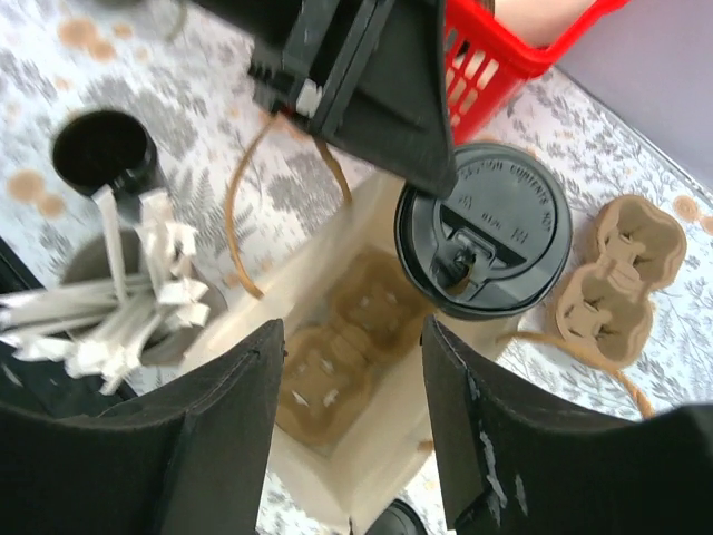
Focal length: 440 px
- How far is the surface at (529, 118) from where the picture was taken, in mm?
= 612
- How far is the surface at (604, 265) from where the picture was taken, in mm?
= 501
- How far is the surface at (176, 162) from where the picture was taken, in mm?
= 537
